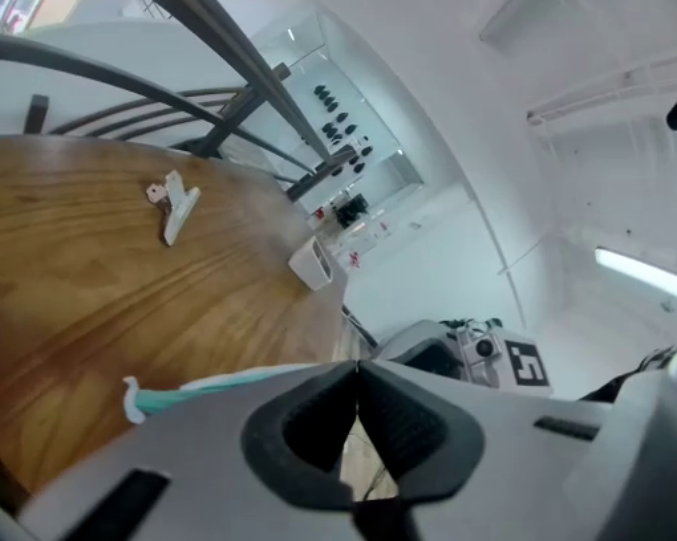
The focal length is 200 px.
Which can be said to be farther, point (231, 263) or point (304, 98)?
point (304, 98)

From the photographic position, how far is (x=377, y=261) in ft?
7.803

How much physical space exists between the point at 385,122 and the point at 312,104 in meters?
1.514

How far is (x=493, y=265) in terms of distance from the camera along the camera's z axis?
2.136 m

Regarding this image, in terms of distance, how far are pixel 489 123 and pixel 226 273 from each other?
9.276 ft

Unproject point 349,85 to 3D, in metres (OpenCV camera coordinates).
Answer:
(0.160, -3.681, 3.057)

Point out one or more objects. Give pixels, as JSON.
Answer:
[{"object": "pouch", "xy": [201, 387]}]

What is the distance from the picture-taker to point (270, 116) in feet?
11.263

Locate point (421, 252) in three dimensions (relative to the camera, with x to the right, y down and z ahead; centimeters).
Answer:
(96.4, -20.7, 218.7)

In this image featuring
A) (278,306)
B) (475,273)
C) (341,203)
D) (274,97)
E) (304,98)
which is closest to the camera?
(278,306)

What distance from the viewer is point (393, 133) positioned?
320.1cm

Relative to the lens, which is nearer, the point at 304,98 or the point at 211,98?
the point at 211,98

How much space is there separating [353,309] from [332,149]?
10.126 ft

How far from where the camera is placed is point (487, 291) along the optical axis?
7.393 ft

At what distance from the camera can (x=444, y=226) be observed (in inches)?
81.04

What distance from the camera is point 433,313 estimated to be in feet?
7.994

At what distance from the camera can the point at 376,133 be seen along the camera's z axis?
11.036ft

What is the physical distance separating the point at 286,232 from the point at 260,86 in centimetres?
49.5
